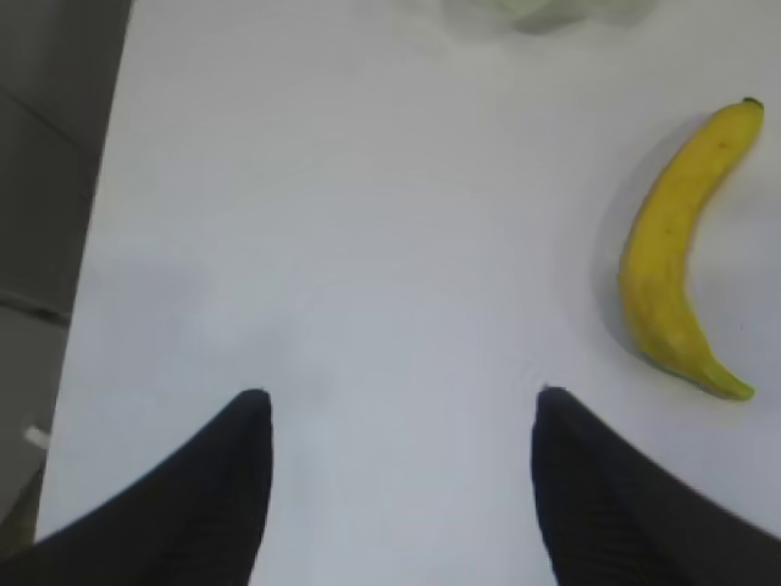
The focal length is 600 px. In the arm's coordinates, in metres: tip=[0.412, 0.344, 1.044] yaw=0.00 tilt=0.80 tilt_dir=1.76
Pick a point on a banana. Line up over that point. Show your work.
Banana: pixel (663, 324)
Where the gripper would land: (480, 503)
Gap right in the image ~ 0.110 m
Gap up in the image ~ 0.094 m
Image right, in the arm's axes = (cos(yaw), sin(yaw)) = (cos(0.00), sin(0.00)) = (1.000, 0.000)
Image up, in the arm's axes = (-sin(yaw), cos(yaw)) = (0.000, 1.000)
Move = gap right * image right + gap up * image up = 0.110 * (1.000, 0.000) + 0.094 * (0.000, 1.000) = (0.110, 0.094) m
Goal = tip + move = (0.412, 0.344) + (0.110, 0.094) = (0.522, 0.438) m
Distance to move = sqrt(0.110**2 + 0.094**2) = 0.145 m
Lined up to begin with (within 0.02 m)? 0.145 >= 0.02, so no
